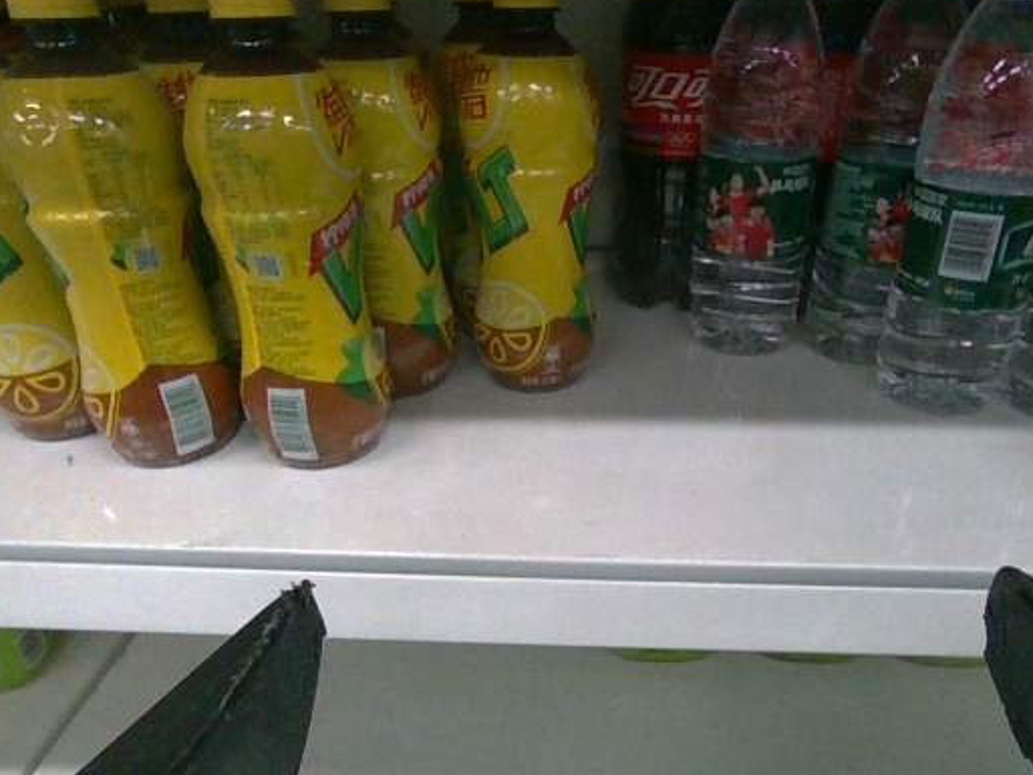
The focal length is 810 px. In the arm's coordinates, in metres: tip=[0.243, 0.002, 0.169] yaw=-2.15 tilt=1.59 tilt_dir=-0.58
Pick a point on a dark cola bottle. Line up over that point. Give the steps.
Dark cola bottle: pixel (663, 139)
Going straight down, the gripper lands: below the picture
Gap right in the picture ≈ 0.049 m
Gap up in the picture ≈ 0.429 m
Picture right, in the arm's axes = (cos(yaw), sin(yaw)) = (cos(-2.15), sin(-2.15)) = (-0.547, -0.837)
Picture up, in the arm's axes = (-sin(yaw), cos(yaw)) = (0.837, -0.547)
Move = gap right * picture right + gap up * picture up = 0.049 * (-0.547, -0.837) + 0.429 * (0.837, -0.547) = (0.332, -0.276) m
New position = tip + move = (0.243, 0.002) + (0.332, -0.276) = (0.575, -0.274) m
Distance to move = sqrt(0.332^2 + (-0.276)^2) = 0.432 m
Lined up before the move (within 0.02 m)? 0.432 >= 0.02, so no
